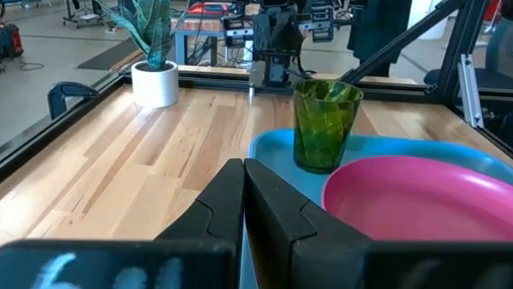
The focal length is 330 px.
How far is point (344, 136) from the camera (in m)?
0.444
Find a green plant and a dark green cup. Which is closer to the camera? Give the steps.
Green plant: at (147, 23), depth ~ 61.0 cm
Dark green cup: at (313, 128), depth ~ 44.0 cm
Depths: 44.0 < 61.0
Answer: dark green cup
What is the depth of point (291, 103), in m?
0.706
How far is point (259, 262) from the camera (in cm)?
8.3
